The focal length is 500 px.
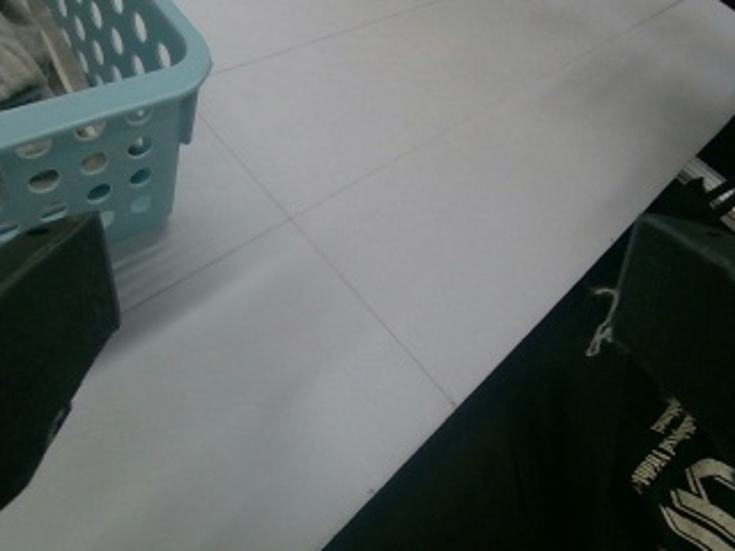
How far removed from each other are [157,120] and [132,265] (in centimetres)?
6.7

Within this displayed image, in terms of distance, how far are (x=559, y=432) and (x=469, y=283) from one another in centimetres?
7.9

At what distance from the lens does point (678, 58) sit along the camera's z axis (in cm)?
43.4

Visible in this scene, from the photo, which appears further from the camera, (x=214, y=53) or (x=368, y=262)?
(x=214, y=53)

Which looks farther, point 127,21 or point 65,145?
point 127,21

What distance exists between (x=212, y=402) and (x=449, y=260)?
128 millimetres

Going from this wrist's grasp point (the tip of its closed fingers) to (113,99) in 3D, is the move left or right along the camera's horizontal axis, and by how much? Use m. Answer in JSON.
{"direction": "left", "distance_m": 0.061}

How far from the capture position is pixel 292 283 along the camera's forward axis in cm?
20.8

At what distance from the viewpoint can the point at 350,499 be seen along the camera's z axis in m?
0.17

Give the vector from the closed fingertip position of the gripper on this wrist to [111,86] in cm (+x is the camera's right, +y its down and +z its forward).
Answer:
(-6.3, -4.4, 1.5)

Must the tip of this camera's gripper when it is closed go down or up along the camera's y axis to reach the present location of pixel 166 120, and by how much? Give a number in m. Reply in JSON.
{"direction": "up", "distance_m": 0.043}

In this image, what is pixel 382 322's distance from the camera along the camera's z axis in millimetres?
214

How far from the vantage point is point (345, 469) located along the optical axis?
0.18 metres

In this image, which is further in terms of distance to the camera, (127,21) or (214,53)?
(214,53)

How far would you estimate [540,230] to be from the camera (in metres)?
0.28

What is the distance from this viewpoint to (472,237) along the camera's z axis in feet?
0.84

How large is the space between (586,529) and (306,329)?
0.484ft

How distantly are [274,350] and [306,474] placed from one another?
4.7 cm

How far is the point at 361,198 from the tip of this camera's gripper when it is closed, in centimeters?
14.1

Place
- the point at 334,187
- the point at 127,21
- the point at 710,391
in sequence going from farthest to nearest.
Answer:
the point at 334,187, the point at 127,21, the point at 710,391

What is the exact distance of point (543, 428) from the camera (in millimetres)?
232

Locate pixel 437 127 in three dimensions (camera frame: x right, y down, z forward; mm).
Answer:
(40, -85, 290)

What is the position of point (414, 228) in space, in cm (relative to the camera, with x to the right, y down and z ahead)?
(2.3, -2.3, 24.6)

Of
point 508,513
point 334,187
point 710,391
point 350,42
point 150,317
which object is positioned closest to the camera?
point 710,391

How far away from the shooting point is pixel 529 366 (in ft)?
0.78

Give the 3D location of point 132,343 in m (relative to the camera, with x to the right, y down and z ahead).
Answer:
(-0.085, 0.024, 0.174)

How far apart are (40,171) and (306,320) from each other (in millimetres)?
108
